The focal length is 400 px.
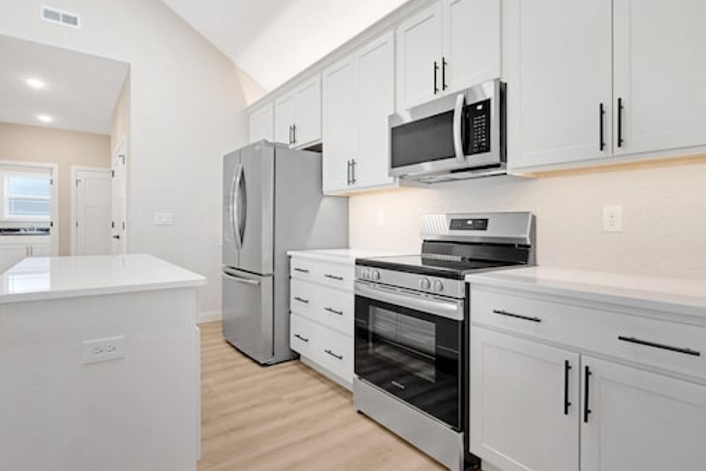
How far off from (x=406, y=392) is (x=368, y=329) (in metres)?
0.41

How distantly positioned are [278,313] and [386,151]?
5.02 ft

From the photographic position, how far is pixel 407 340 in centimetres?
205

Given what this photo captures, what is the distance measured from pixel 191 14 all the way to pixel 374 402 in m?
4.29

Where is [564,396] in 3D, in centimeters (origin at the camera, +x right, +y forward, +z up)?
(75, 145, -57)

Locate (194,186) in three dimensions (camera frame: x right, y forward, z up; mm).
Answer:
(-1771, 4453, 554)

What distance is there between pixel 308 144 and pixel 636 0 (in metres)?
2.51

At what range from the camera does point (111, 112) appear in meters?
5.85

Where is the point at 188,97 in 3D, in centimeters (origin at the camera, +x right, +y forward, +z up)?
(-182, 440, 154)

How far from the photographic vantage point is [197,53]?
4.44m

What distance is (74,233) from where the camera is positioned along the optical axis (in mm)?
6738

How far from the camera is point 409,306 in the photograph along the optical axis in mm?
2017

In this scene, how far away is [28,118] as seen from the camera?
6.15 m

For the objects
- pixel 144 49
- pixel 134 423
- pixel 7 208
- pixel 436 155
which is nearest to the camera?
pixel 134 423

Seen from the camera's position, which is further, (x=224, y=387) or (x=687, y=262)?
(x=224, y=387)

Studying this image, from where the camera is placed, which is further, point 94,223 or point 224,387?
point 94,223

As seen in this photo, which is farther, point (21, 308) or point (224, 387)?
point (224, 387)

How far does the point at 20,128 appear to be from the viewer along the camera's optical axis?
6.43 m

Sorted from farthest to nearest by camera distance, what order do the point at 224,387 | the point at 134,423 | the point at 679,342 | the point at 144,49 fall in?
1. the point at 144,49
2. the point at 224,387
3. the point at 134,423
4. the point at 679,342

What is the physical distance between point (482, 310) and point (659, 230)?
81 cm

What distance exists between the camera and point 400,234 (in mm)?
2985

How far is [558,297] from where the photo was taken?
1454mm

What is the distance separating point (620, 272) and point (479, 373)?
2.57ft
